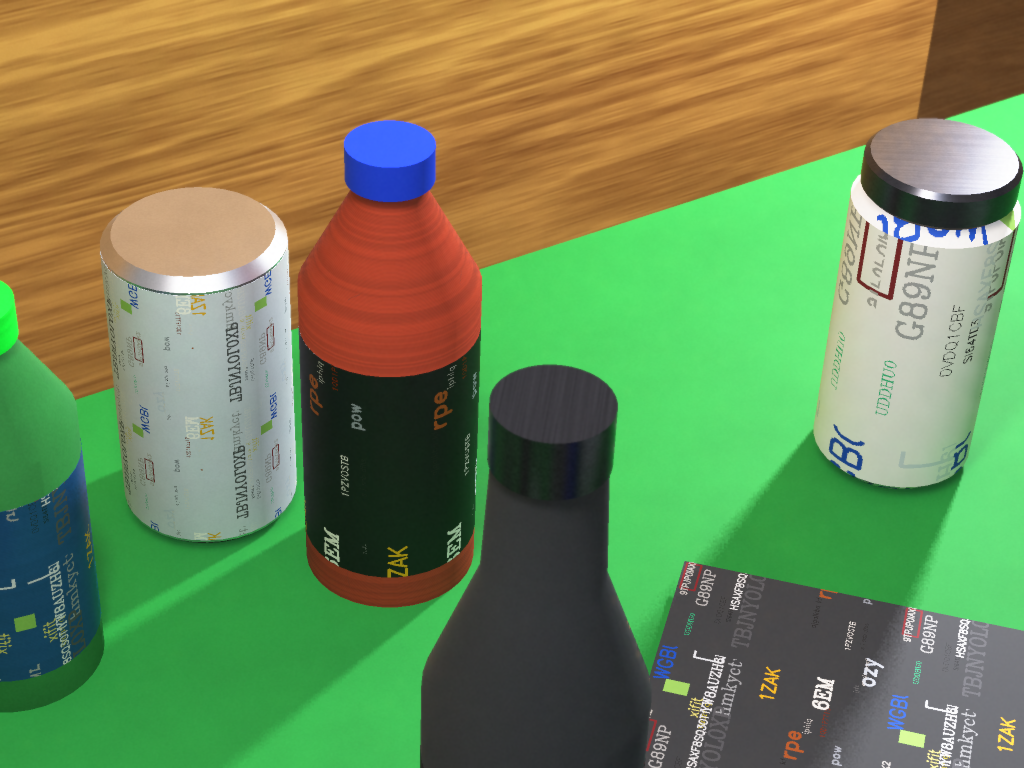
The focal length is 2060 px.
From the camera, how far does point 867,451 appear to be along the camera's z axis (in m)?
0.804

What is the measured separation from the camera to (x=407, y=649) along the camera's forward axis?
2.420 ft

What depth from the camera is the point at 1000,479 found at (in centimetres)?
82.6

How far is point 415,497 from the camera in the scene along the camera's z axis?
72.4cm

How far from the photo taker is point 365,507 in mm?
726

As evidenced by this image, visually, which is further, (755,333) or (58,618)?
(755,333)

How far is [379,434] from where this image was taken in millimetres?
705

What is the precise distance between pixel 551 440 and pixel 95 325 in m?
0.550

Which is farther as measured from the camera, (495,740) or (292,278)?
(292,278)

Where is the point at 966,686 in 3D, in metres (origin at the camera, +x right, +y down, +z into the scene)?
(0.159, 0.106, 0.719)

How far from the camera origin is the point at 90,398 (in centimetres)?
84.7

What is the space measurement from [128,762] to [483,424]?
0.221 metres

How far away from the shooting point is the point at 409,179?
66.4 cm

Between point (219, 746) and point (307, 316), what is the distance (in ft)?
0.488

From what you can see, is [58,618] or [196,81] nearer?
[58,618]

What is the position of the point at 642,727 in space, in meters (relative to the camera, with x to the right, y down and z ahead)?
(0.033, 0.088, 0.526)

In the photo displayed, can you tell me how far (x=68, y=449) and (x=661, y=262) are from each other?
35.8 centimetres
